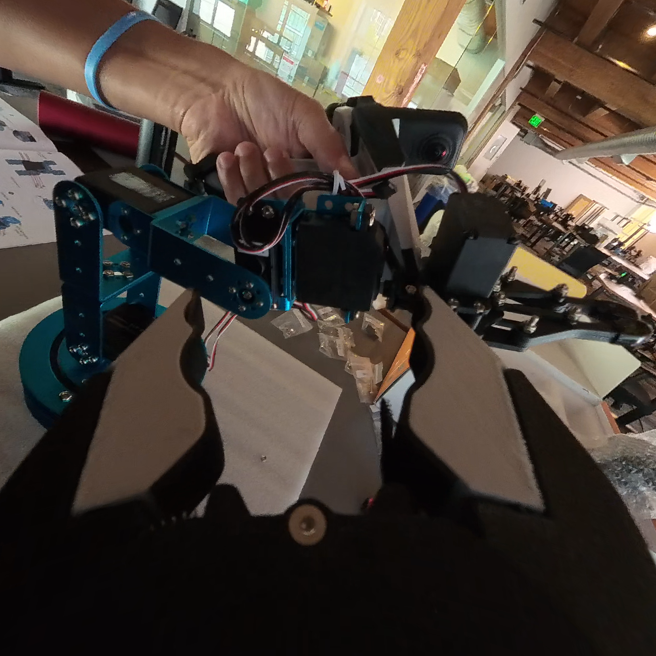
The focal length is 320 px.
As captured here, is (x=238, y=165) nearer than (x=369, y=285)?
No

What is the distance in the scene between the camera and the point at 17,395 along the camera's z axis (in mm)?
249

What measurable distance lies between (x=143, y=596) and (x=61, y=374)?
0.224 meters

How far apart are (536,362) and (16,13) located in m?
0.744

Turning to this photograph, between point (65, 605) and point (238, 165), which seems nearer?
point (65, 605)

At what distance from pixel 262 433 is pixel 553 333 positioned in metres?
0.265

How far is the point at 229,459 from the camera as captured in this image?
294 mm

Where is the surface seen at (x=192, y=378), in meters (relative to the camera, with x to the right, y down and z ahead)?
(-0.041, 0.015, 0.096)

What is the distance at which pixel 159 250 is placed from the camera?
0.484ft

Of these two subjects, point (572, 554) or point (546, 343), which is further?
point (546, 343)

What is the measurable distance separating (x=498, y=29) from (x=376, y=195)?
5193 millimetres

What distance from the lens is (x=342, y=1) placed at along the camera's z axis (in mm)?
3457

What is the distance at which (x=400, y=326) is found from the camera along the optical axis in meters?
0.623

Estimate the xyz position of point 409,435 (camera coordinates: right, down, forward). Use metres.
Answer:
(0.017, 0.023, 0.072)

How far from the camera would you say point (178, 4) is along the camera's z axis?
4015 mm

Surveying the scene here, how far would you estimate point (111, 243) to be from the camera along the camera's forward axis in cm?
41.2

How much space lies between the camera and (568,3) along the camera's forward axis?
16.026 ft

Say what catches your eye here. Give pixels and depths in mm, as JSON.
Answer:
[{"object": "red cylinder", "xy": [83, 123], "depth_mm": 517}, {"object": "grey foam mat", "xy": [272, 391], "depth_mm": 370}]
